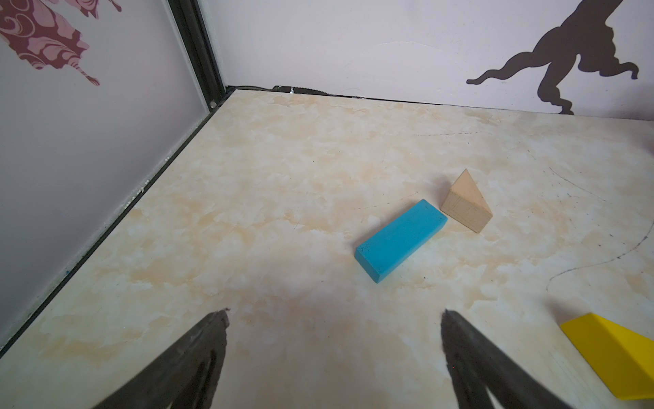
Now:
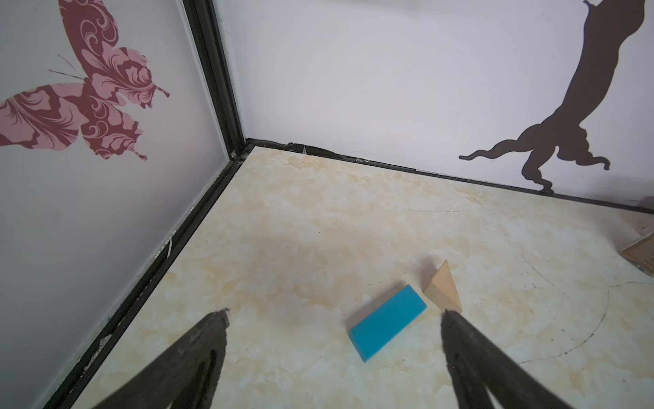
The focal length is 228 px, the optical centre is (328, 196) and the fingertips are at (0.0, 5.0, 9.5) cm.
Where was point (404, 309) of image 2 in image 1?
[420, 224]
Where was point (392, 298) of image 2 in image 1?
[404, 213]
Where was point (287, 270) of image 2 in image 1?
[277, 198]
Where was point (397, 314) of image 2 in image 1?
[413, 228]
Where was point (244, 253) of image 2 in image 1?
[225, 186]
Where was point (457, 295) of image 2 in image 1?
[483, 200]
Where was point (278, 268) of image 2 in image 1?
[266, 197]
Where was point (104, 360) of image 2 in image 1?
[48, 304]
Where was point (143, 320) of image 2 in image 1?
[100, 259]
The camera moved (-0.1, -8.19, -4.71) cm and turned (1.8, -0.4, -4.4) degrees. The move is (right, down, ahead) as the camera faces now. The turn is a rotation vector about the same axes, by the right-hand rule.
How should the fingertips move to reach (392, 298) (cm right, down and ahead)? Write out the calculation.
Match in image 1: (404, 213)
Lens distortion: small, but non-square pixels can throw off triangulation
Depth by eye ≈ 26.3 cm
Right of the camera ≈ 7.3 cm
Down from the camera ≈ 11.0 cm
From the fingertips = (right, down, depth) − fingertips = (7.3, 11.0, 26.3) − (0.0, 5.0, 9.5) = (7.3, 6.0, 16.8) cm
Is that point where the fingertips would close? no
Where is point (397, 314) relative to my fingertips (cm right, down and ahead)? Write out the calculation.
Match in image 1: (413, 228)
Lens distortion: small, but non-square pixels can throw off triangulation
Depth by eye ≈ 25.0 cm
Right of the camera ≈ 7.5 cm
Down from the camera ≈ 12.1 cm
From the fingertips = (right, down, depth) − fingertips = (7.5, 12.1, 25.0) − (0.0, 5.0, 9.5) = (7.5, 7.1, 15.5) cm
Is that point where the fingertips would close? no
